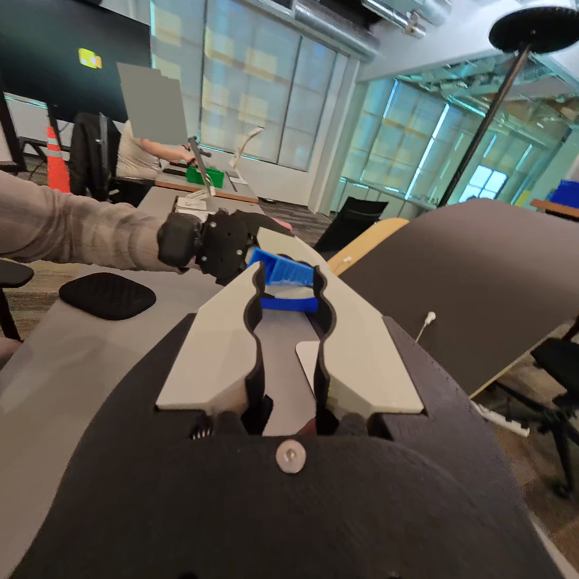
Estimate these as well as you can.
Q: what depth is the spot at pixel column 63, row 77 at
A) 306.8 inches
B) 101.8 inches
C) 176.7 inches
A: B
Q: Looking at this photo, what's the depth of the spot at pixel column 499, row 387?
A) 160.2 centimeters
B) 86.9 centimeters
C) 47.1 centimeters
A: A
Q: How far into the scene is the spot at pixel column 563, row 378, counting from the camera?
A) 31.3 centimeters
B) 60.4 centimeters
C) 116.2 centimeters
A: C
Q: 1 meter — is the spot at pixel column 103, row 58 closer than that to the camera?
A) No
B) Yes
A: A
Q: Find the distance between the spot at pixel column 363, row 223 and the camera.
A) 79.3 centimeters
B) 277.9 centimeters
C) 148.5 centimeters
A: C
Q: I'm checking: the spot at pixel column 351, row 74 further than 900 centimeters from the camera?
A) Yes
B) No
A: B
